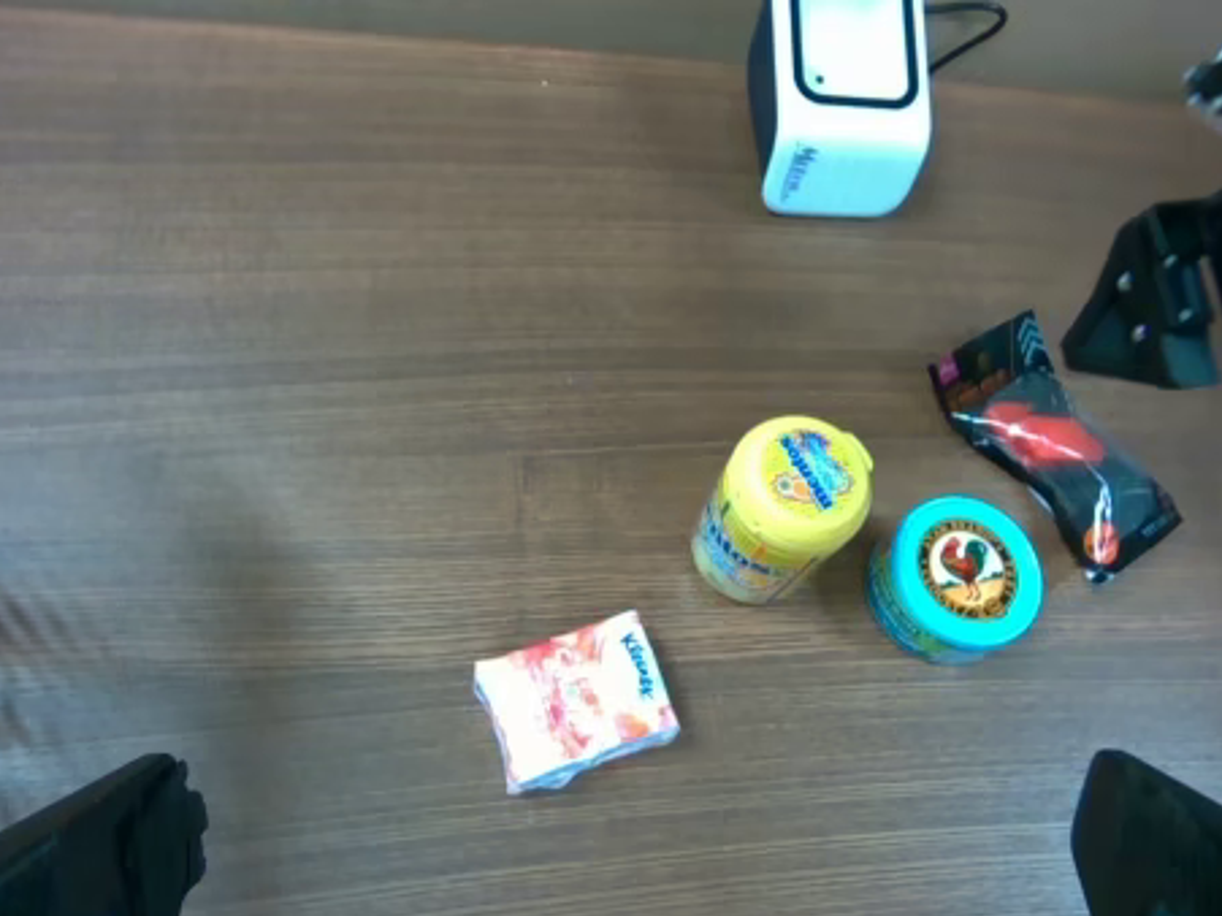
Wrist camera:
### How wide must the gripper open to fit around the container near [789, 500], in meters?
0.052m

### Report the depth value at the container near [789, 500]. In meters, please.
0.332m

